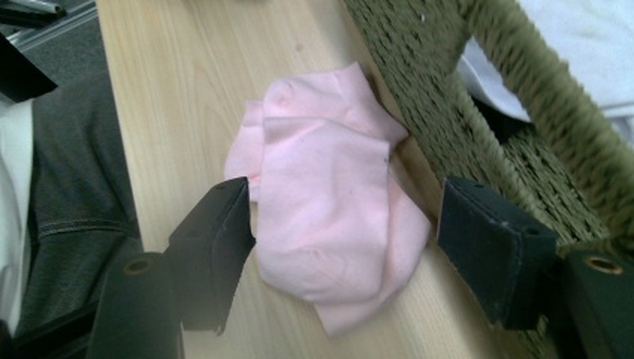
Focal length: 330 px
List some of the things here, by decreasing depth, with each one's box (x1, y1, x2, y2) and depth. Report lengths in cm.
1. pink cloth: [226, 63, 429, 335]; 18.6 cm
2. white cloth: [458, 0, 634, 121]; 17.6 cm
3. green woven basket: [345, 0, 634, 260]; 9.2 cm

